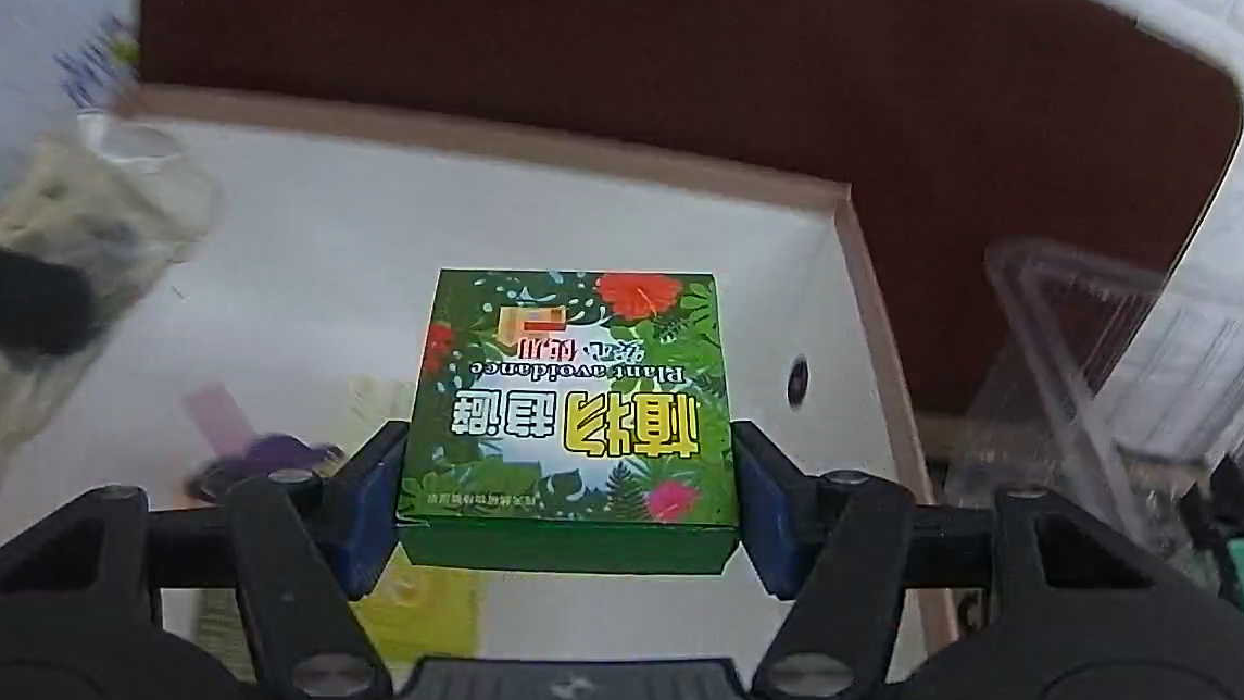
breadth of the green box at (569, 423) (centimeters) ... 5.0
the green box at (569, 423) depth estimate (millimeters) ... 126
